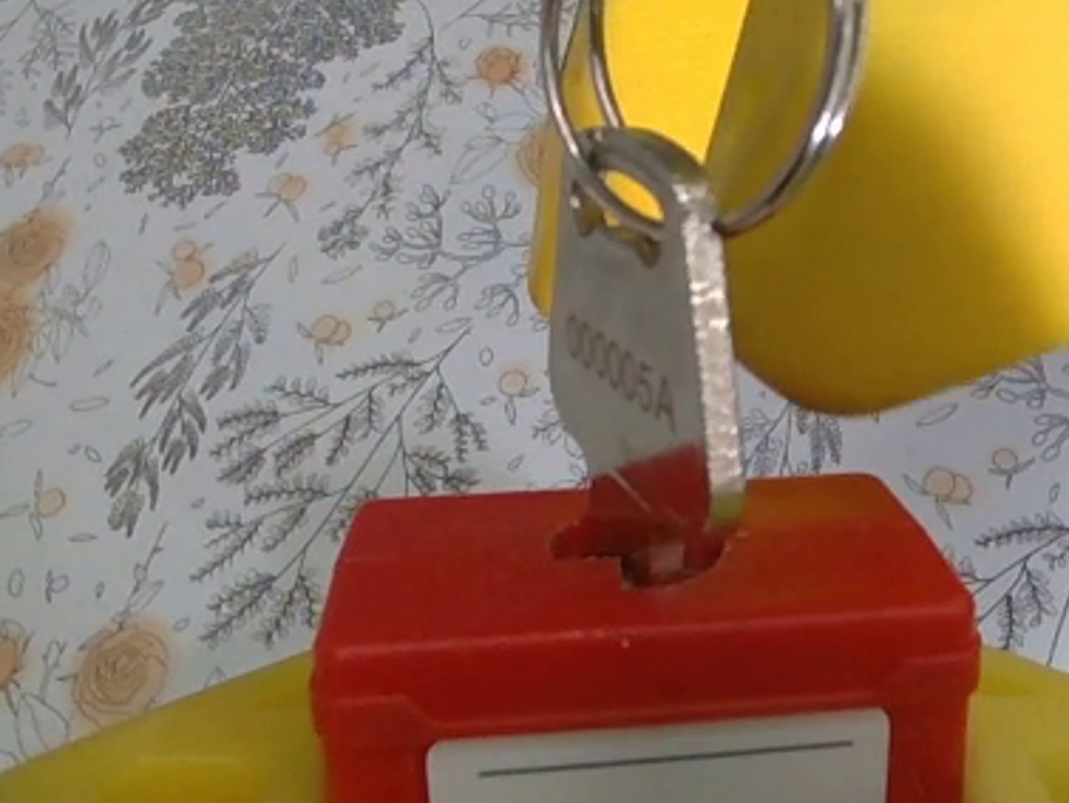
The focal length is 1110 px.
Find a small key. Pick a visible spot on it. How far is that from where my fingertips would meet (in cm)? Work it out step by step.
Where the fingertips would meet: pixel (649, 692), depth ≈ 9.4 cm
Small key: pixel (639, 322), depth ≈ 6.8 cm
Ahead = object depth - fingertip depth = 6.8 - 9.4 = -2.6 cm
Right of the fingertips ≈ -0.1 cm
Down from the fingertips ≈ -3.2 cm
Distance = √(ahead² + right² + down²) = √((-2.6)² + (-0.1)² + (-3.2)²) = 4.1 cm
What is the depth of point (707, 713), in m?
0.062
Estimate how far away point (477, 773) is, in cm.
6.2
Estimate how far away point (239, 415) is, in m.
0.354
